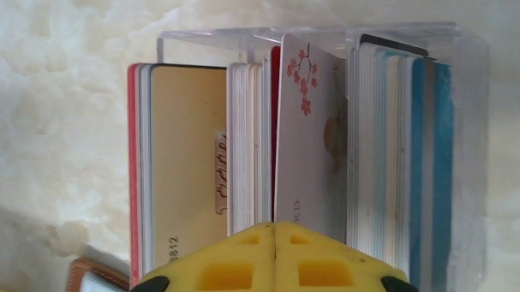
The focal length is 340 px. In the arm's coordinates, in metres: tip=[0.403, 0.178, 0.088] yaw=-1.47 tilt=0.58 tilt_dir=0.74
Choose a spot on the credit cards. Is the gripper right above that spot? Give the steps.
Credit cards: at (248, 151)
Going straight down, the gripper lands at: (332, 184)
Error right in the image ≈ -0.012 m
Error up in the image ≈ 0.023 m
Image right, in the arm's axes = (cos(yaw), sin(yaw)) = (cos(-1.47), sin(-1.47)) = (0.101, -0.995)
Image up, in the arm's axes = (-sin(yaw), cos(yaw)) = (0.995, 0.101)
Move = error right × image right + error up × image up = -0.012 × (0.101, -0.995) + 0.023 × (0.995, 0.101) = (0.022, 0.014) m
Goal = tip + move = (0.403, 0.178) + (0.022, 0.014) = (0.425, 0.192) m
Length of the move = √(0.022² + 0.014²) = 0.026 m
Lined up (within 0.02 m)? 0.026 ≥ 0.02, so no
